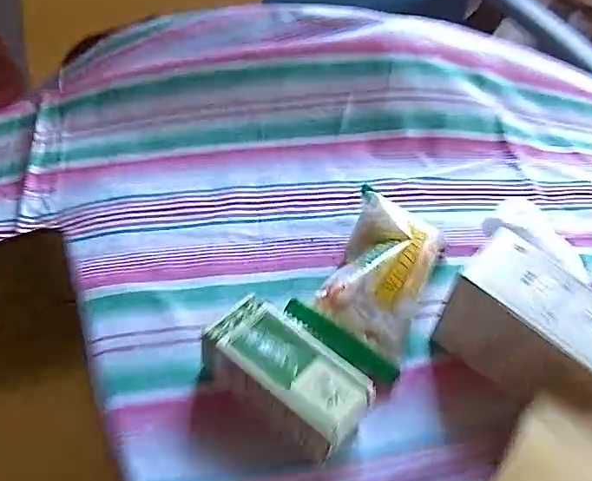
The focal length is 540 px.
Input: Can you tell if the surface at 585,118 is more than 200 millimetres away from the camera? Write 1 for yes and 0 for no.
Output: 1
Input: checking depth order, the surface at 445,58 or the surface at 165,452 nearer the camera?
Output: The closer one is the surface at 165,452.
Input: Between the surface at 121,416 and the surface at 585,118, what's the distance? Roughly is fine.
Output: It comes to 470 millimetres.
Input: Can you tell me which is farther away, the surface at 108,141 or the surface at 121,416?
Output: Looks like the surface at 108,141.
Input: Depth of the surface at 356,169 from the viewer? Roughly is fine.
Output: About 359 millimetres.
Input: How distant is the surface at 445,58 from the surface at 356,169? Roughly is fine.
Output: Somewhere around 137 millimetres.
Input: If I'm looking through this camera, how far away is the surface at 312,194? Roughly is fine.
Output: Approximately 338 millimetres.
